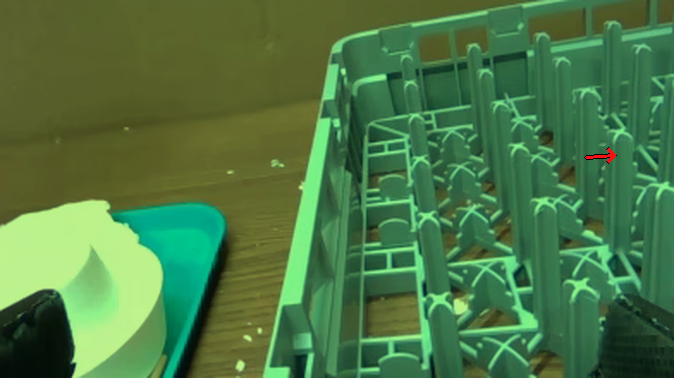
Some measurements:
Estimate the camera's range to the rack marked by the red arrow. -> 29.3 centimetres
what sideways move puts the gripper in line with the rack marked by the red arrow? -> Right by 14.7 centimetres
